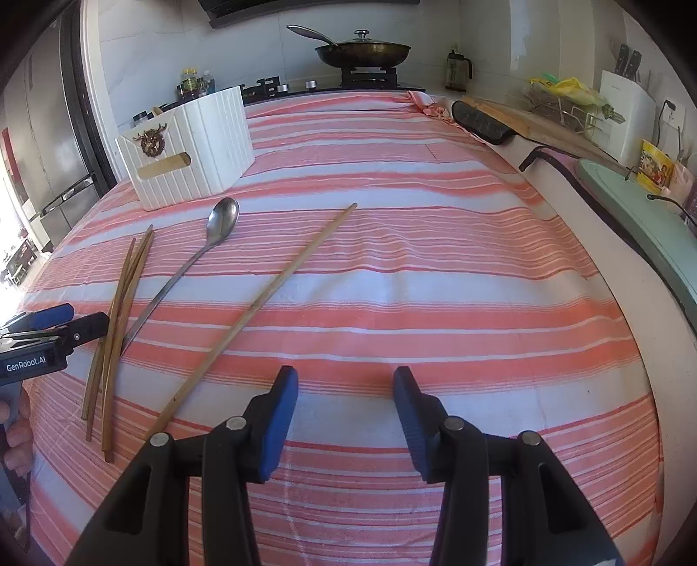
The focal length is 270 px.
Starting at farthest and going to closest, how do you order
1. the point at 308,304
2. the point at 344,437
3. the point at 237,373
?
the point at 308,304 > the point at 237,373 > the point at 344,437

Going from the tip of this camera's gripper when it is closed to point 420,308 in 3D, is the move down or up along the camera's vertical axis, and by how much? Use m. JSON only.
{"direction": "up", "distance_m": 0.032}

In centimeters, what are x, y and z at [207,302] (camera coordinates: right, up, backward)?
(-9.2, -0.1, -16.4)

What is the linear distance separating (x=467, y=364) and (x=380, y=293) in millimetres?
65

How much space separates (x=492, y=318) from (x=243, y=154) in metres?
0.342

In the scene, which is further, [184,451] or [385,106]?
[385,106]

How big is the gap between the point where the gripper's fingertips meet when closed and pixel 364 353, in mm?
14

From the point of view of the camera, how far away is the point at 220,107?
22.1 cm

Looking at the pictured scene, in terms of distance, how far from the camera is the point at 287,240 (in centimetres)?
20.2

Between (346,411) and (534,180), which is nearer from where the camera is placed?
(346,411)

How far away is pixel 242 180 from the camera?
0.293 metres

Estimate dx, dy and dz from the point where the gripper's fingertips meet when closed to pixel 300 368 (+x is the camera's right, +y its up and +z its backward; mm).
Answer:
(-23, 3, -2)

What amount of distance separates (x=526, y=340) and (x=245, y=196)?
281 mm

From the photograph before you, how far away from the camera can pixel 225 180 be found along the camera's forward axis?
27.3 cm

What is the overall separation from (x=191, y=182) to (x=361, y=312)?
0.866 ft

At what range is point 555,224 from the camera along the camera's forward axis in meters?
0.189

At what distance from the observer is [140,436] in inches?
4.03

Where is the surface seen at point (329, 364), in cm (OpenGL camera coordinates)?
(-0.7, -3.2, -13.1)

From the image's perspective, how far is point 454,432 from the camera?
0.069 meters

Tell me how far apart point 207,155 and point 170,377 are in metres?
0.240

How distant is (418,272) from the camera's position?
0.548 feet

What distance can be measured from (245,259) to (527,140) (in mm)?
338

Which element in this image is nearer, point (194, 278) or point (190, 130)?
point (194, 278)

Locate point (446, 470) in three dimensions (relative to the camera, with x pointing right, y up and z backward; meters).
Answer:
(0.029, -0.048, -0.061)

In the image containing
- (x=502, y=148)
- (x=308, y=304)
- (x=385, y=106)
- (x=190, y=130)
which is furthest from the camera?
(x=385, y=106)

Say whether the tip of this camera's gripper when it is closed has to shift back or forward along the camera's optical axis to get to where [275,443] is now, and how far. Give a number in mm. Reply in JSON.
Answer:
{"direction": "back", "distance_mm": 54}

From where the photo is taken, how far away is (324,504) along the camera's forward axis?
86 mm
